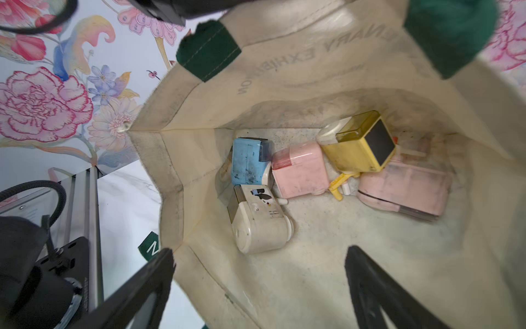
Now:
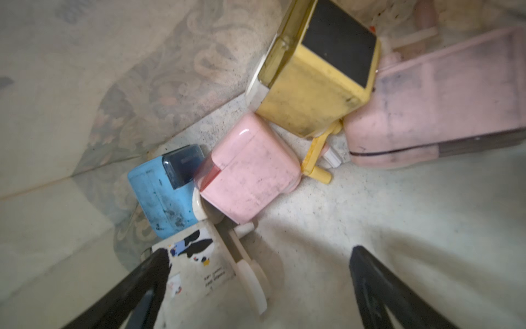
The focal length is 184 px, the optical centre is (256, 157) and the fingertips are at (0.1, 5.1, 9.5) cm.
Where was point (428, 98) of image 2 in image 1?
[405, 183]
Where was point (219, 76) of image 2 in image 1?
[308, 116]
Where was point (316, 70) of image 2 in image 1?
[364, 150]
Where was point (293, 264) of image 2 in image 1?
[305, 230]
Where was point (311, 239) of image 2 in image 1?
[318, 223]
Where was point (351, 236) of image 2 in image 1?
[341, 231]
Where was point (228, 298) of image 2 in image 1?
[279, 224]
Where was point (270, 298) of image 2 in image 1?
[288, 240]
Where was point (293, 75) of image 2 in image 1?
[353, 145]
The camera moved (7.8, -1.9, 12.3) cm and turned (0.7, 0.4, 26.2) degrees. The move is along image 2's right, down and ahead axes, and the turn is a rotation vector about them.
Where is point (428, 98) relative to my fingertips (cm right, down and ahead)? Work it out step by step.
Same point in image 1: (405, 183)
Lens distortion: small, but non-square pixels can throw off triangulation
Estimated depth: about 10.7 cm
Right of the camera: about 10.0 cm
Down from the camera: about -3.2 cm
From the fingertips = (right, down, depth) - fingertips = (10.0, -3.2, 10.7) - (0.1, 5.1, 9.5) = (9.9, -8.3, 1.2) cm
Between the fingers? no
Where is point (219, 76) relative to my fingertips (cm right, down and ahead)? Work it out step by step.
Same point in image 1: (308, 116)
Lens distortion: small
Corrected for the turn = (308, 116) rotated by (-0.7, -0.4, -26.2) degrees = (284, 100)
Shift in x = 284 - 219 = 65 px
Pixels from centre = 284 - 256 = 28 px
Depth = (focal length * move right - pixels from centre * move ahead) / shift = (184 * 7.8 - 28 * 12.3) / 65 = (1435.2 - 344.4) / 65 = 1090.8 / 65 = 16.8 cm
Right of the camera: about -3.5 cm
Down from the camera: about -6.9 cm
From the fingertips = (right, down, depth) - fingertips = (-3.5, -6.9, 16.8) - (0.1, 5.1, 9.5) = (-3.6, -12.0, 7.3) cm
Between the fingers? no
